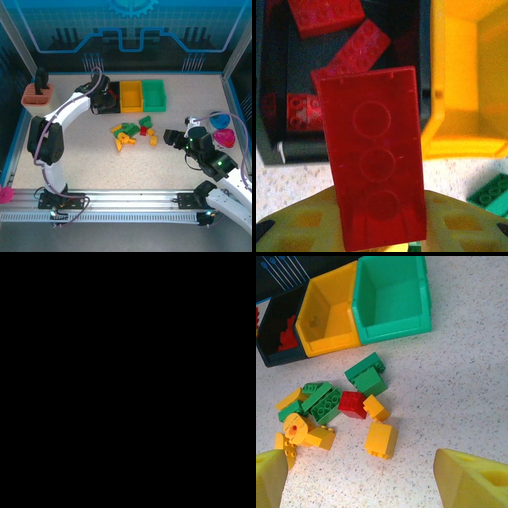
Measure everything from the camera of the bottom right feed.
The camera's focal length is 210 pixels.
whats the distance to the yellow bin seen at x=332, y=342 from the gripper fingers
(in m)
0.320 m
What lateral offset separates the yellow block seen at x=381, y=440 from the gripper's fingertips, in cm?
3.0 cm to the right
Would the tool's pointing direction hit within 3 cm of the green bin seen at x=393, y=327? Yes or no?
No
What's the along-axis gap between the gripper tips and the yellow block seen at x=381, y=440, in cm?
14.3 cm
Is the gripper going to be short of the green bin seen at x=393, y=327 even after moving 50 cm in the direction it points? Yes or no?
No
